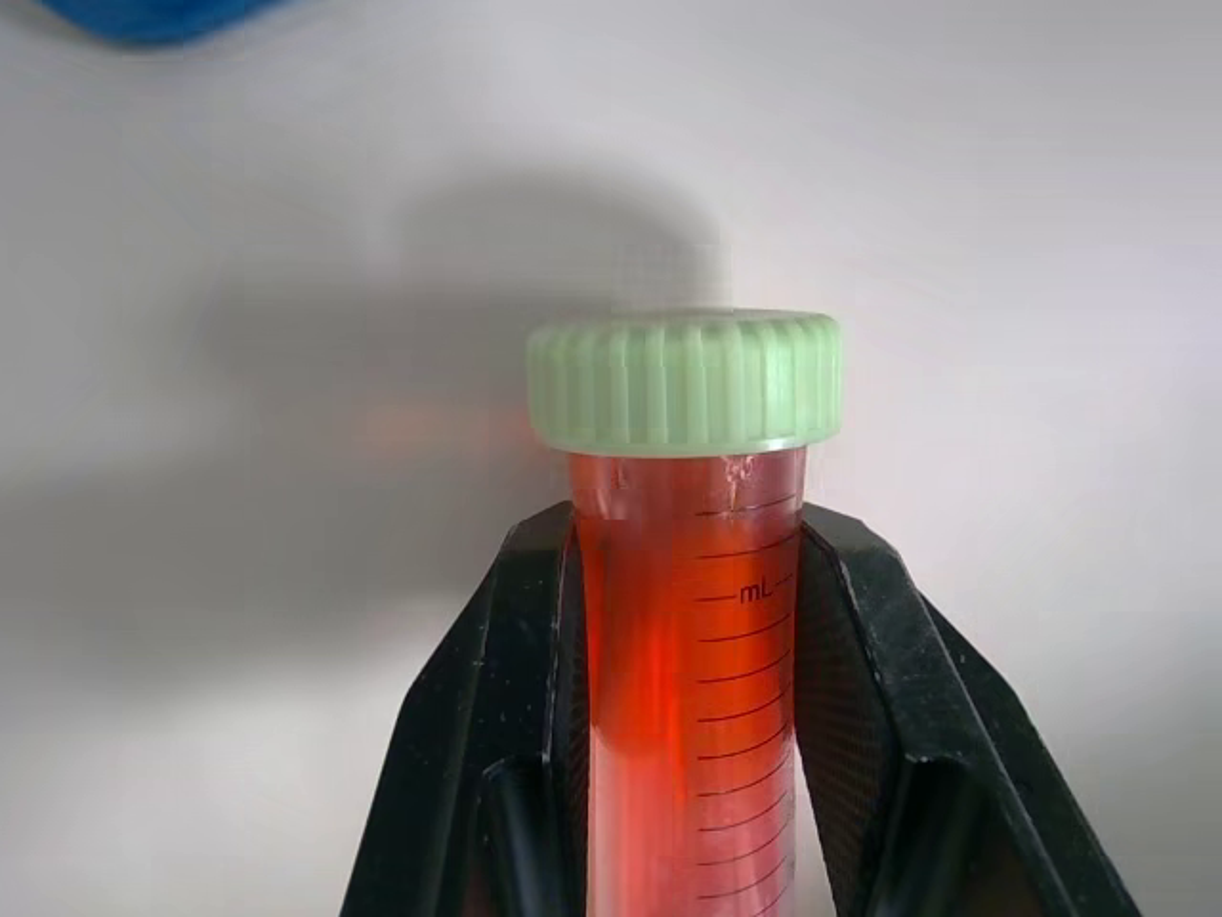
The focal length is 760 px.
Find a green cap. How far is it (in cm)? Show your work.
Position in the image: (680, 383)
Edge pixels: (529, 383), (841, 383)
Size in pixels = 841 - 529 = 312 px
True size ≈ 3.3 cm
Depth = focal length × true size / size in pixels = 760 × 3.3 / 312 = 8.0 cm
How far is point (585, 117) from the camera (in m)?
0.10
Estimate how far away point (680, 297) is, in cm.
10.6
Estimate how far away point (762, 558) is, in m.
0.08
